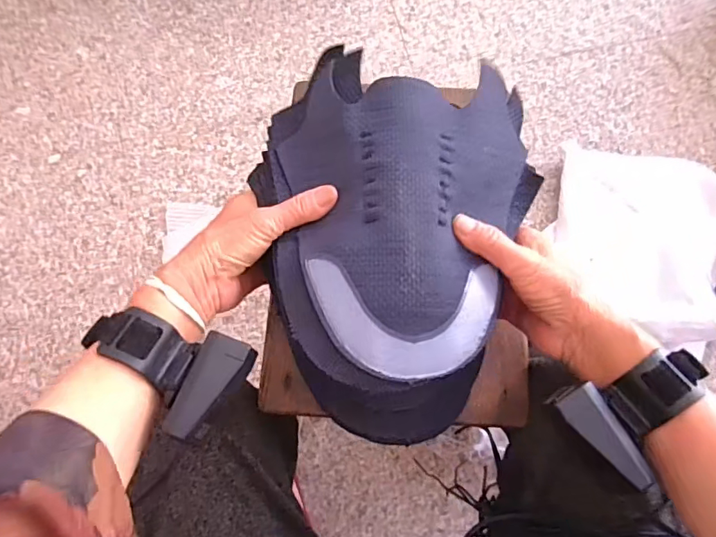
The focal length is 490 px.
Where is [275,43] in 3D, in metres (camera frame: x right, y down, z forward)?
(-0.169, -0.462, 1.008)

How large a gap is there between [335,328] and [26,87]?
0.972 metres

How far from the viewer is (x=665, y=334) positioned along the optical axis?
2.336 feet

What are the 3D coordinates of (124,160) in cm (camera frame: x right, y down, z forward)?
(-44.0, -20.4, 92.4)

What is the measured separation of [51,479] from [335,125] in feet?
0.940

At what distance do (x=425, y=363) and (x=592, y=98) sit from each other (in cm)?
87.0

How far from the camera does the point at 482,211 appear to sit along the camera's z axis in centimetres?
37.4

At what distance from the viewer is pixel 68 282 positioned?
85.3 centimetres

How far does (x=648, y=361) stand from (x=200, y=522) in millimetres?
331

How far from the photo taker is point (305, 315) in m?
0.335

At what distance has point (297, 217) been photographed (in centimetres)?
35.8

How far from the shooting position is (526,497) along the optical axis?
0.394m

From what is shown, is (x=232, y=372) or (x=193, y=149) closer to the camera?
(x=232, y=372)

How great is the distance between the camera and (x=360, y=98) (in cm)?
37.5

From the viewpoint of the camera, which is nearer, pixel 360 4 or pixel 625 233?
pixel 625 233

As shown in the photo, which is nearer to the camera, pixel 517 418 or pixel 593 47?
pixel 517 418

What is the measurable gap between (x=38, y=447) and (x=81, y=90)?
3.016 feet

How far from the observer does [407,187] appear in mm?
346

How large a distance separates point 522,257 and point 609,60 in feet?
2.869

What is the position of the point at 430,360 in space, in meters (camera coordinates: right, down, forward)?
(0.048, 0.062, 0.329)

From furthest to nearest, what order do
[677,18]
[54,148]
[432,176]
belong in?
[677,18]
[54,148]
[432,176]

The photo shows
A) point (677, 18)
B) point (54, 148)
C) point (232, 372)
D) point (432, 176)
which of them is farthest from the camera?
point (677, 18)

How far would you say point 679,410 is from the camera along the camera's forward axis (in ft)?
0.972
